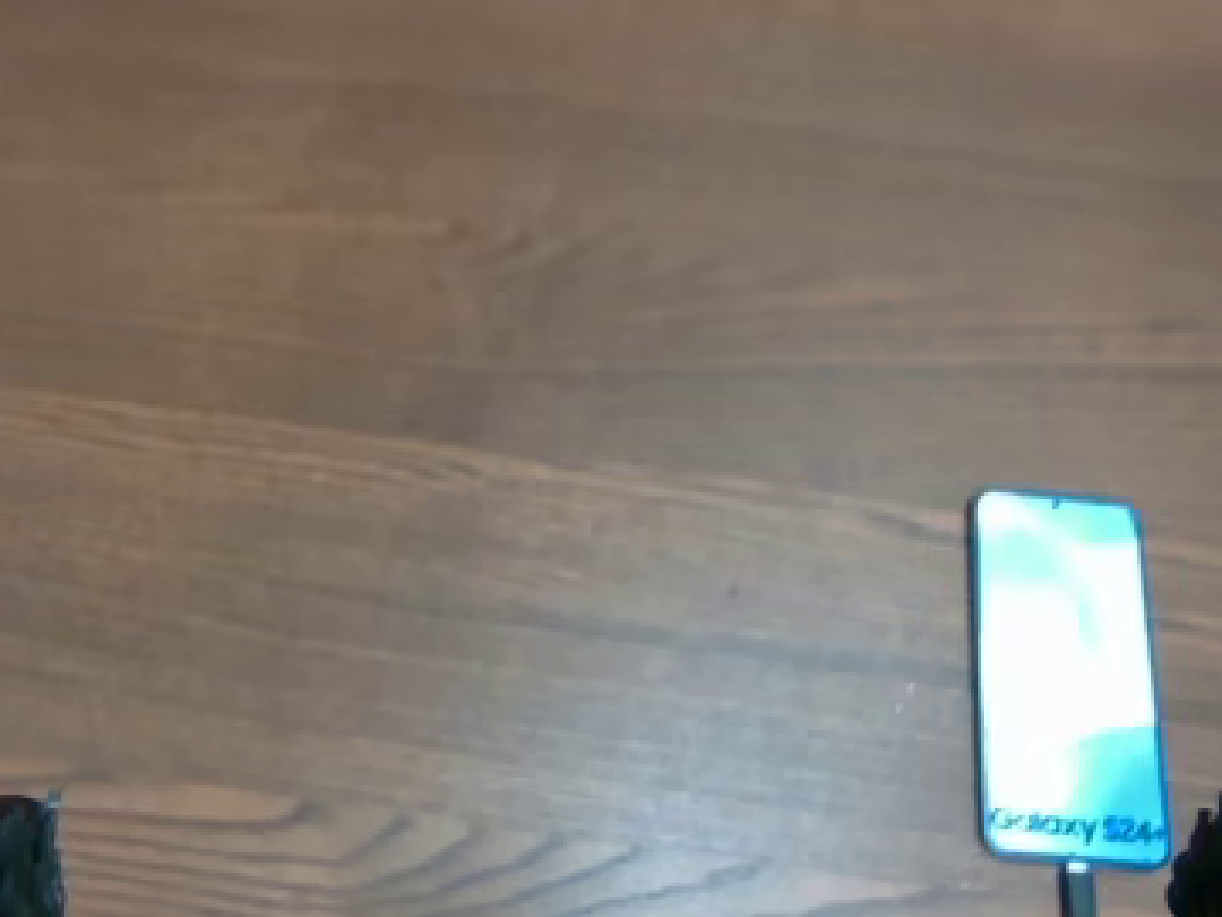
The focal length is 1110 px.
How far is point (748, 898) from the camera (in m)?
0.433
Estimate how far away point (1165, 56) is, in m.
0.620
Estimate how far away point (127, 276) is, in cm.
53.0
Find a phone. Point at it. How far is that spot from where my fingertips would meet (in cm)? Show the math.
Where the fingertips would meet: pixel (583, 862), depth ≈ 9.5 cm
Phone: pixel (1070, 704), depth ≈ 46.6 cm
Ahead = object depth - fingertip depth = 46.6 - 9.5 = 37.1 cm
Right of the fingertips ≈ 20.3 cm
Down from the fingertips ≈ 6.5 cm
Distance = √(ahead² + right² + down²) = √(37.1² + 20.3² + 6.5²) = 42.8 cm
